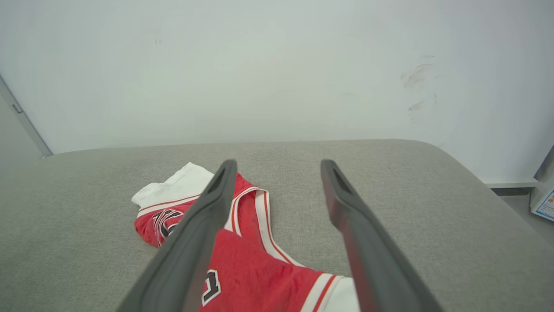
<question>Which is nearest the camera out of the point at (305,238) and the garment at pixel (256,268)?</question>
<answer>The garment at pixel (256,268)</answer>
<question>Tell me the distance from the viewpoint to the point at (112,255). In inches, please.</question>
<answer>11 inches</answer>
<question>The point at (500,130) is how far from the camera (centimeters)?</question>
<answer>65 centimeters</answer>
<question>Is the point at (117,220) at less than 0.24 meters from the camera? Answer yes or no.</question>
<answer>No</answer>
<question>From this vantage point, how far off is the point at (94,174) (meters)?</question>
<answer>0.45 meters</answer>
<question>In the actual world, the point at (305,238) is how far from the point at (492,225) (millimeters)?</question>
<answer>271 millimeters</answer>
